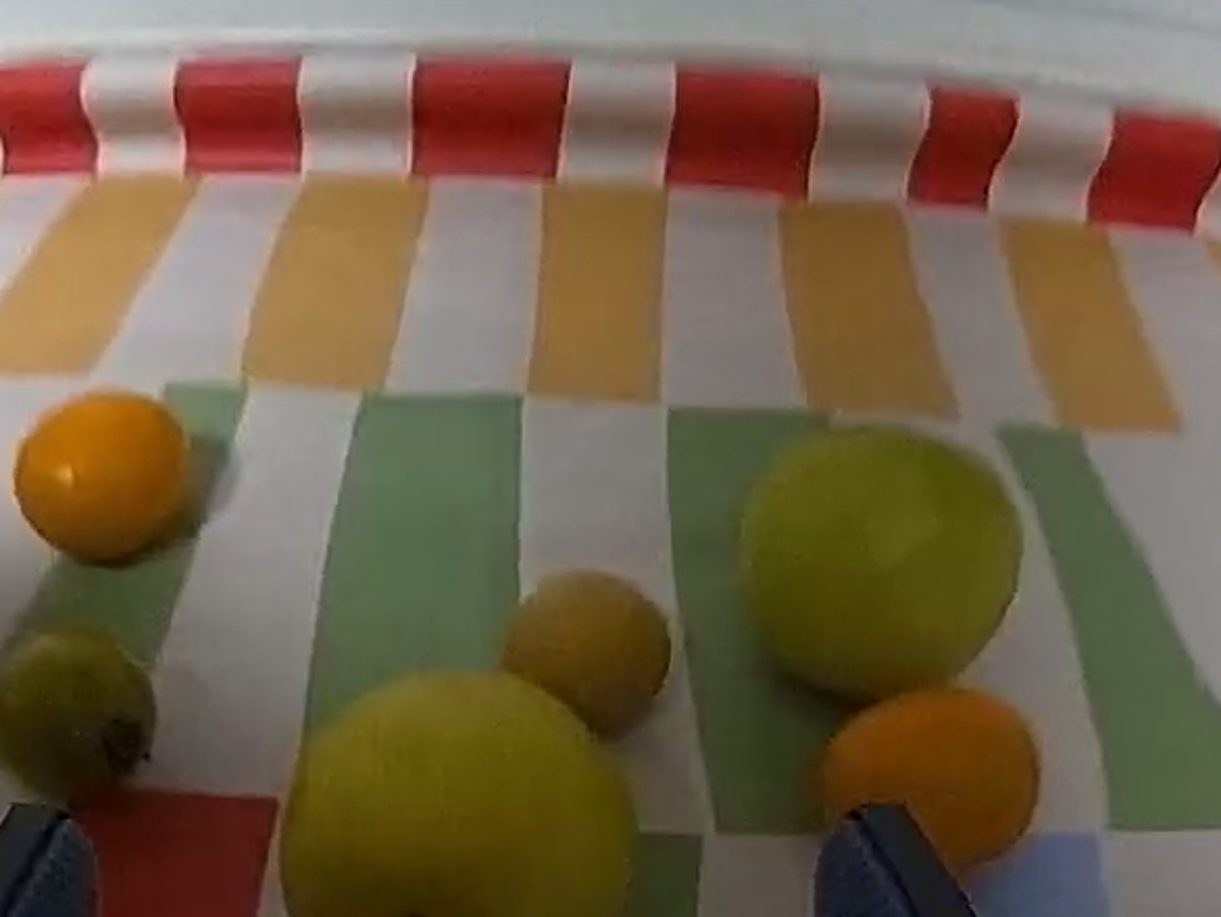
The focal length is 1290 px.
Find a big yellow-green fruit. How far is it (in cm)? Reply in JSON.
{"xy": [455, 840], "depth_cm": 15.8}
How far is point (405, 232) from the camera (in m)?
0.357
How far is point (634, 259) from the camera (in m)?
0.344
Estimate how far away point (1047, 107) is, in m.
0.345
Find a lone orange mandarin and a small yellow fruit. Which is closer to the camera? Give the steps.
Lone orange mandarin: pixel (101, 472), depth ≈ 24.2 cm
Small yellow fruit: pixel (590, 649), depth ≈ 21.1 cm
Comparison: 21.1 < 24.2
Closer: small yellow fruit
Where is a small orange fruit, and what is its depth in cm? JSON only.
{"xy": [934, 774], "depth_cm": 18.2}
